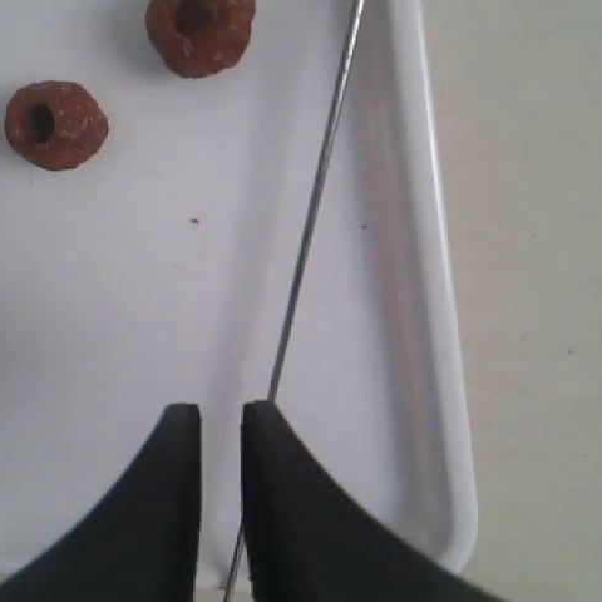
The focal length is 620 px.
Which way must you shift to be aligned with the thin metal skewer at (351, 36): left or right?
right
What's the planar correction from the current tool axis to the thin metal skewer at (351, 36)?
3.1 centimetres right / 7.5 centimetres up
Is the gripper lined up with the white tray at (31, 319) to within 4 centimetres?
no
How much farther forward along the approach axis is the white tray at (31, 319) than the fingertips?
about 8.4 centimetres
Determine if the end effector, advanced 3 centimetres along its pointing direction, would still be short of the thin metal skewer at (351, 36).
yes
